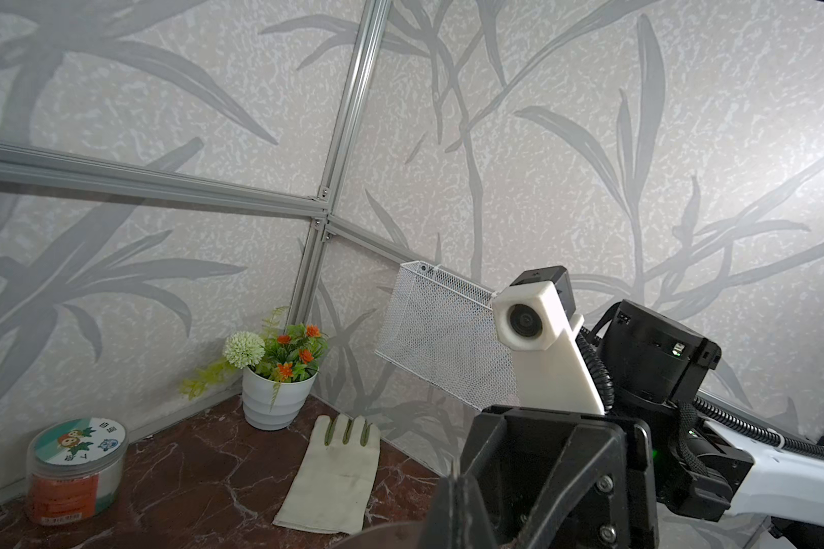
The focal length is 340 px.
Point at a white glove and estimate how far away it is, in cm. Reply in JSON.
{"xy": [325, 501], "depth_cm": 56.1}
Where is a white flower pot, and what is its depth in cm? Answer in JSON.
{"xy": [267, 416], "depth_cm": 63.0}
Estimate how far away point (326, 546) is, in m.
0.504
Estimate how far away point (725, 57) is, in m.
0.537
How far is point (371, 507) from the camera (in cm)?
59.1
